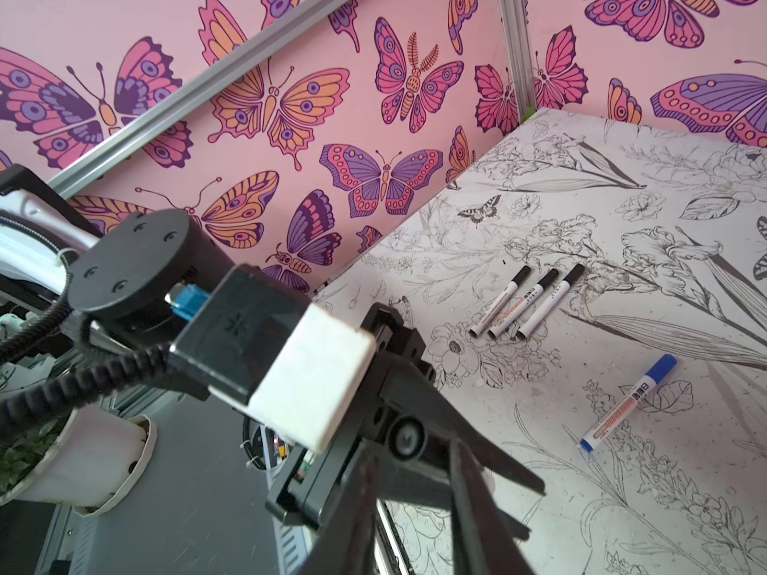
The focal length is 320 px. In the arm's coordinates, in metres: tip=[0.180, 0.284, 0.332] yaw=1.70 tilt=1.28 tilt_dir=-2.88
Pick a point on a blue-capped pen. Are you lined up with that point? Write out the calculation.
Blue-capped pen: pixel (627, 403)
Spot straight below the gripper: (545, 571)
Offset right in the image ≈ 0.123 m
Offset up in the image ≈ 0.122 m
Image right, in the arm's axes = (cos(yaw), sin(yaw)) = (cos(1.70), sin(1.70)) = (-0.129, 0.992)
Image up, in the arm's axes = (-sin(yaw), cos(yaw)) = (-0.992, -0.129)
Move = offset right × image right + offset up × image up = 0.123 × (-0.129, 0.992) + 0.122 × (-0.992, -0.129) = (-0.137, 0.106) m
New position = tip + move = (0.180, 0.284) + (-0.137, 0.106) = (0.043, 0.390) m
Distance to move = √((-0.137)² + 0.106²) = 0.173 m
Lined up (within 0.02 m)? 0.173 ≥ 0.02, so no
